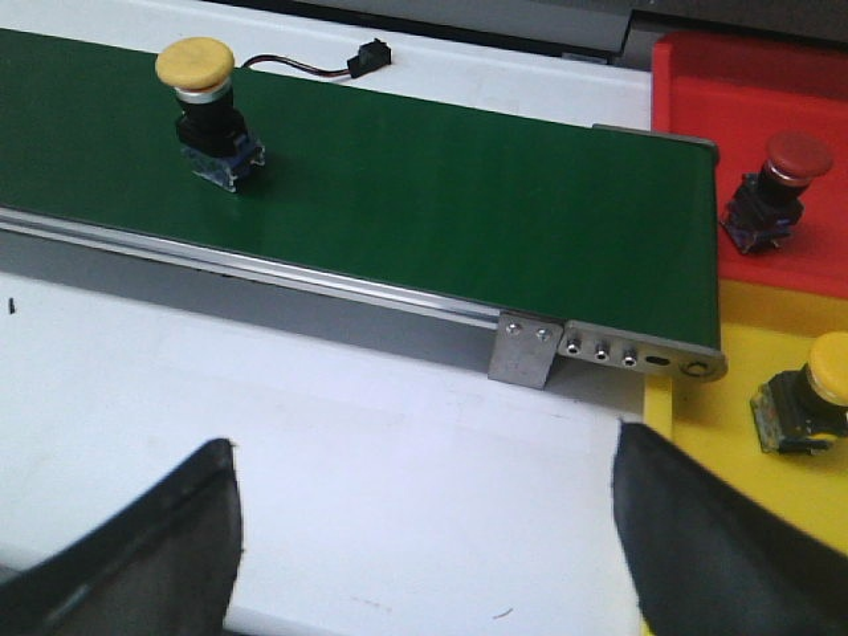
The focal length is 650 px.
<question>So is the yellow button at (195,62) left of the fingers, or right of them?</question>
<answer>left</answer>
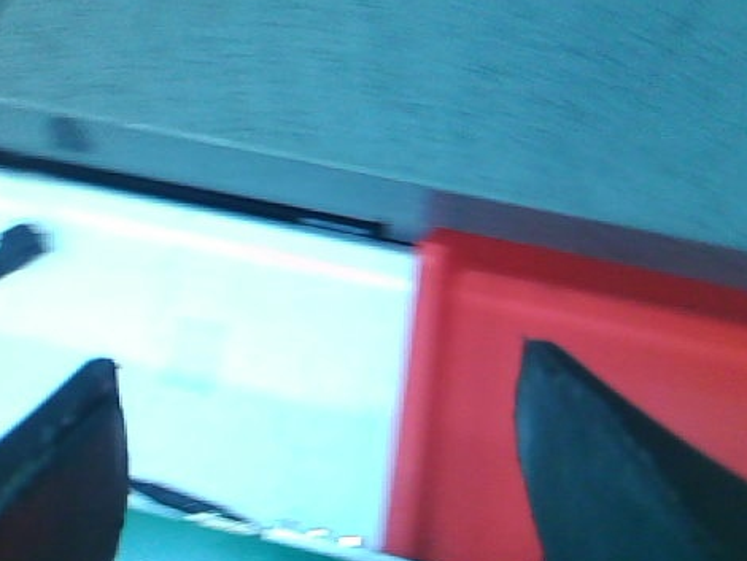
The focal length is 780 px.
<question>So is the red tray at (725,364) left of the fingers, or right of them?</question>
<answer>right</answer>
